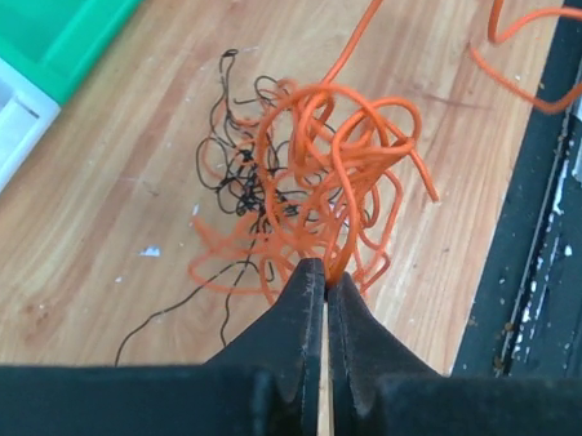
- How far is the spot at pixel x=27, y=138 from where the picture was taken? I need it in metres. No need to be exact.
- 0.38 m
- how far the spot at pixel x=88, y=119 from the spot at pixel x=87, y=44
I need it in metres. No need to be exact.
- 0.05 m
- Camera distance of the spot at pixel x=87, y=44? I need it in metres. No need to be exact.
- 0.40 m
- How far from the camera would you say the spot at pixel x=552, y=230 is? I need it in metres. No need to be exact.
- 0.42 m
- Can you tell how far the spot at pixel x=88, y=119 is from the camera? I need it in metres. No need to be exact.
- 0.42 m
